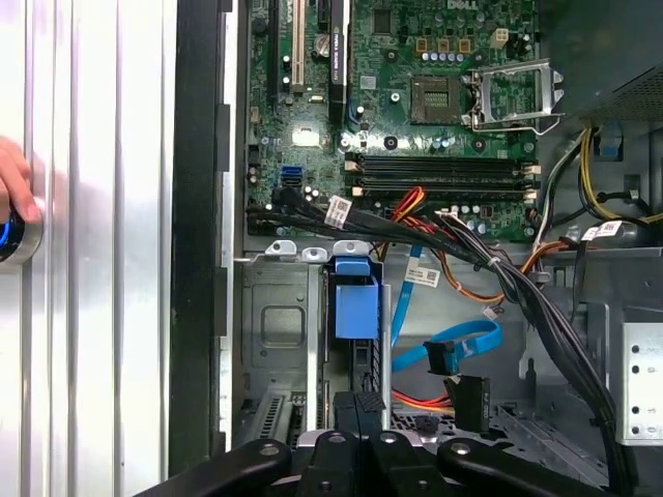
Prompt: The black plug at pixel (444, 358) is how far from the camera (cm)?
Response: 17.1 centimetres

Prompt: Distance, the black plug at pixel (444, 358) to the disk at pixel (354, 312) (cm)?
Response: 4.9 centimetres

Prompt: What's the depth to point (476, 292) (cm)?
Response: 35.2 centimetres

Prompt: How far into the scene is the disk at pixel (354, 312), counting from the camera (cm)?
Response: 20.2 centimetres

Prompt: Quick one: depth of point (355, 134) (cm)?
Response: 34.4 centimetres

Prompt: What's the distance from my viewpoint to point (473, 362) (cm)?
Response: 35.9 centimetres

